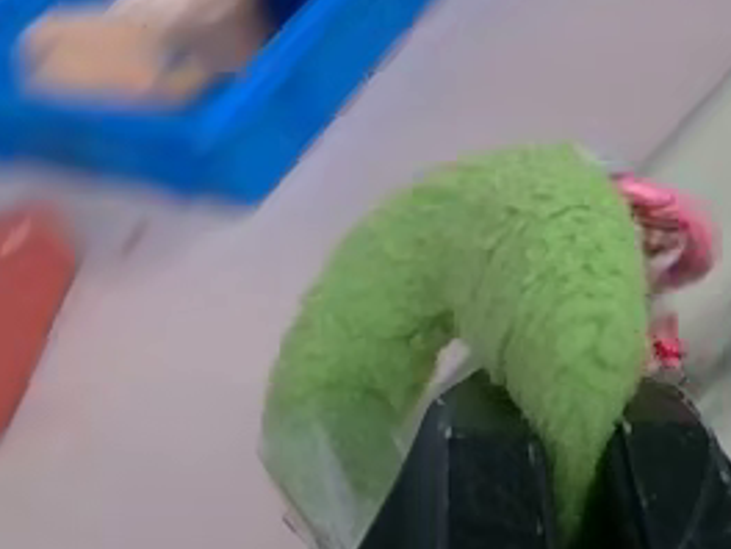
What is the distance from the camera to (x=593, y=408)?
3.02 inches

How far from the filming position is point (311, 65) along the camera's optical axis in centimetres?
51.4

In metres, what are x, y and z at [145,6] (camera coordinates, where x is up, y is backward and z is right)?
(0.143, -0.608, -0.117)

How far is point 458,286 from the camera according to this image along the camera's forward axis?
0.10 meters

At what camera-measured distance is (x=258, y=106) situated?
0.49 meters

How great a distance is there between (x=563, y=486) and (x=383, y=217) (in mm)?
41

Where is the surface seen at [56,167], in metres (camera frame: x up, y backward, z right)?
(0.053, -0.568, -0.154)

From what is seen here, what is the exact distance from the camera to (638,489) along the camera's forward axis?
6.9 centimetres

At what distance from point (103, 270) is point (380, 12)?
0.602ft

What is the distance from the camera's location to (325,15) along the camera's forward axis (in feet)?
1.68

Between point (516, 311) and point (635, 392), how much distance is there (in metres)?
0.01

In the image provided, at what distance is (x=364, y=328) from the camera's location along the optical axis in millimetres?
109

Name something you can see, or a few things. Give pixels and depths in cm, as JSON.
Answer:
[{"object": "keychain", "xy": [472, 325], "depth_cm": 9.1}]

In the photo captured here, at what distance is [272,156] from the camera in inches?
19.95

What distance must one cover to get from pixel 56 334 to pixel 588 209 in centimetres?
43.3
